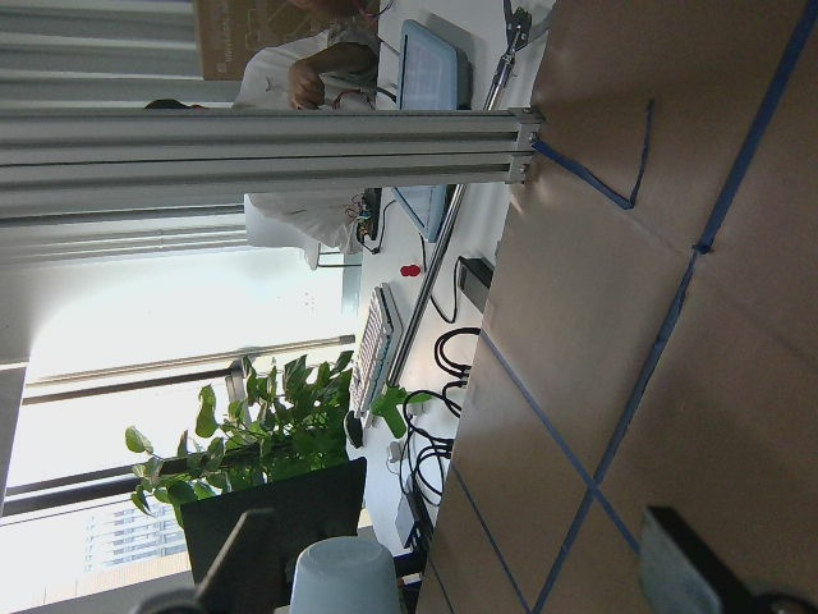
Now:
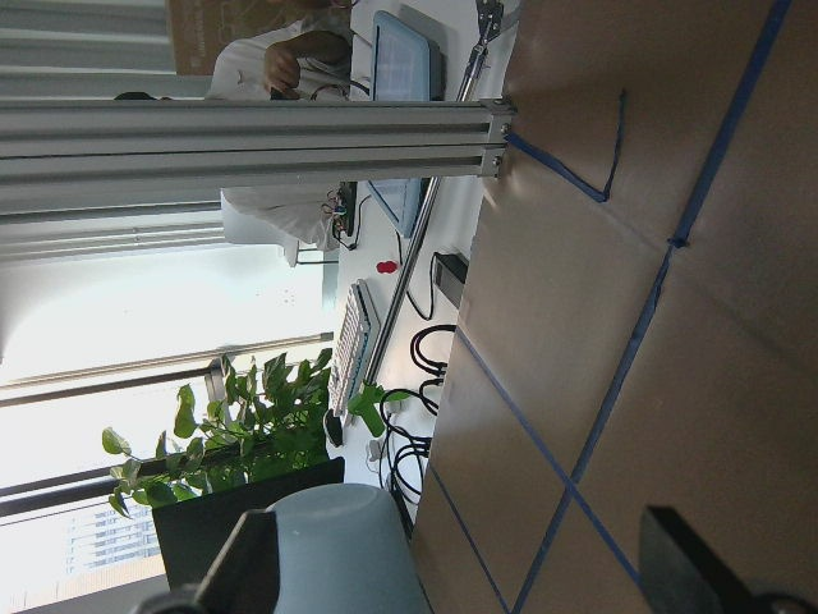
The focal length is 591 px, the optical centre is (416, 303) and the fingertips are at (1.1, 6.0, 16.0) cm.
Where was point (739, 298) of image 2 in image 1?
[762, 303]
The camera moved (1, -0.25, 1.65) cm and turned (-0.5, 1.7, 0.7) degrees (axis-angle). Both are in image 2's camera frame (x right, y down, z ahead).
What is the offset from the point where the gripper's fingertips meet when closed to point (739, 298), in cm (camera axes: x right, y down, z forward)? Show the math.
In image 1: (762, 303)
Lens distortion: small
Corrected for the turn = (762, 303) rotated by (0.5, -1.7, -0.7) degrees = (739, 294)
Disparity in y = 294 − 298 = -4 px, too small to triangulate
Estimated depth ≈ 35.0 cm
Right of the camera = (x − centre x) × depth / focal length = (739 − 416) × 35.0 / 591 = 19.1 cm
Down from the camera = (y − centre y) × depth / focal length = (298 − 303) × 35.0 / 591 = -0.3 cm
Offset = (right, down, depth) − fingertips = (19.1, -0.3, 35.0) − (1.1, 6.0, 16.0) = (18.0, -6.3, 19.0) cm
Between the fingers? no
